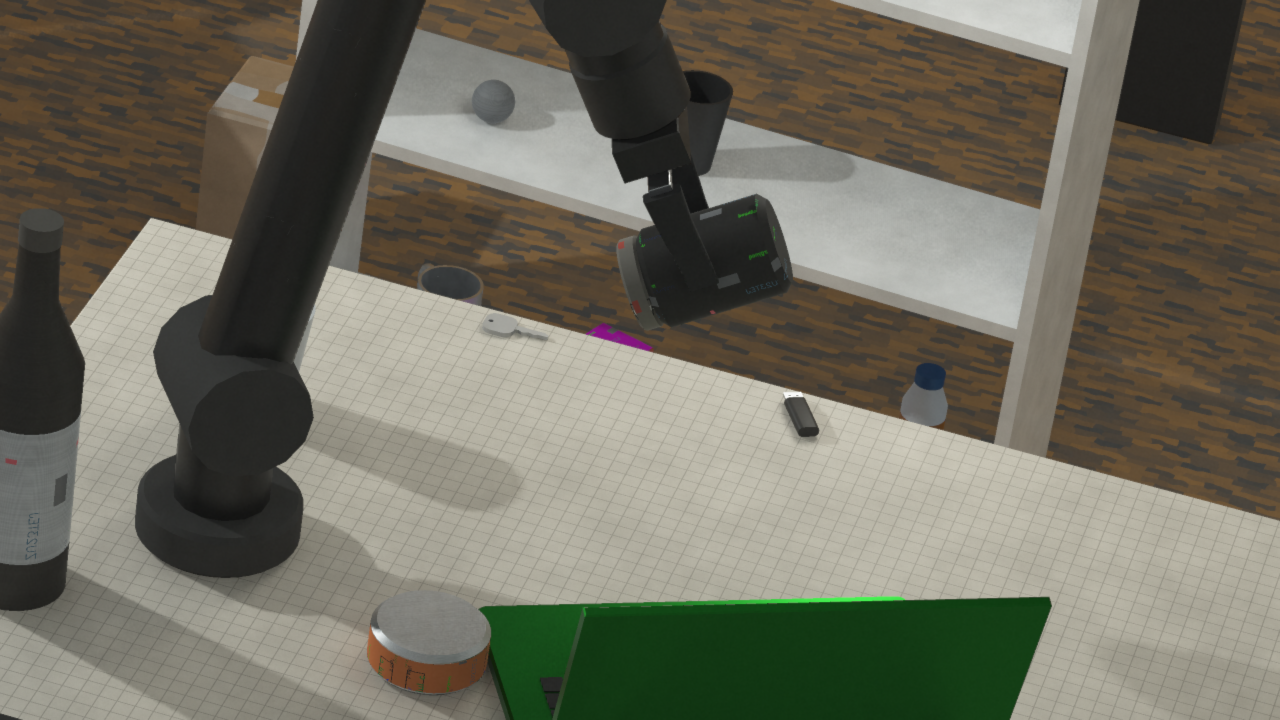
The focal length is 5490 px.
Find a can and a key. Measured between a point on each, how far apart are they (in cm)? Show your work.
Can: pixel (428, 642), depth ≈ 383.2 cm
Key: pixel (508, 327), depth ≈ 424.4 cm
Difference across the image ≈ 22.7 cm
Depth difference = 424.4 - 383.2 = 41.2 cm
Total distance = √(difference across the image² + depth difference²) = √(22.7² + 41.2²) = 47.0 cm
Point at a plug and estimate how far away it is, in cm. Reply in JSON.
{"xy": [800, 414], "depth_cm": 418.5}
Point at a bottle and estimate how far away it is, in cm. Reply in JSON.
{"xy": [37, 421], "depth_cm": 377.3}
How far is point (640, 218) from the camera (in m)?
5.280
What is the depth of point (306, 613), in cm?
390.2
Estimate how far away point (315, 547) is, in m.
3.971
